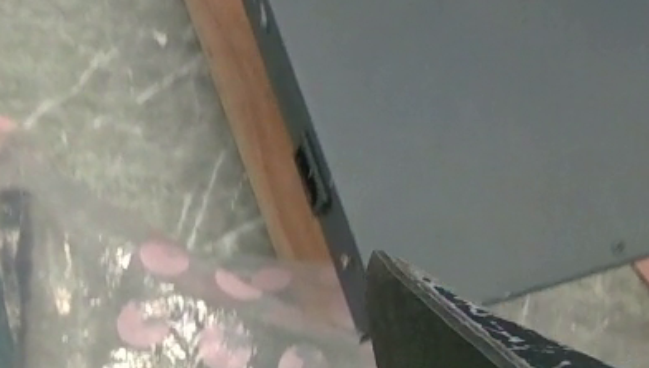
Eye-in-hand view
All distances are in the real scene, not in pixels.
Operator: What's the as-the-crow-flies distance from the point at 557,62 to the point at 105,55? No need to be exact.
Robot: 14in
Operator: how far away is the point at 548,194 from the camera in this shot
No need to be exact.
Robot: 12in
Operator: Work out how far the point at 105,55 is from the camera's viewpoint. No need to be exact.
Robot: 21in
